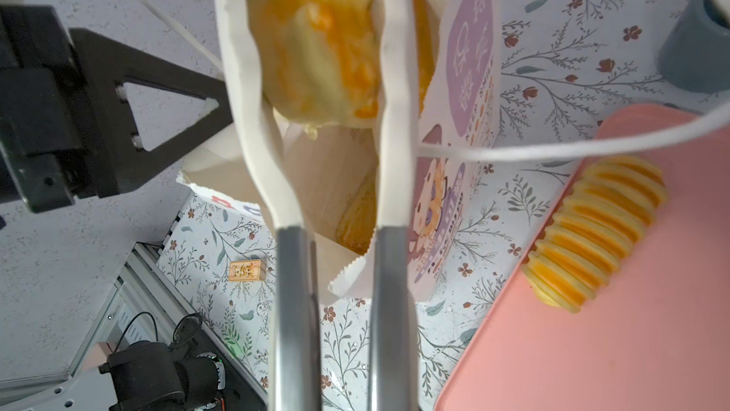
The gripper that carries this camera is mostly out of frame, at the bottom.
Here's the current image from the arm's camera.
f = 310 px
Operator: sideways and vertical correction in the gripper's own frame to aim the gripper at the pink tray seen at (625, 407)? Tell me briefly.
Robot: The gripper should go 0.249m to the right and 0.168m down.
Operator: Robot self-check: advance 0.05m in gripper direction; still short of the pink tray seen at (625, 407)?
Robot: Yes
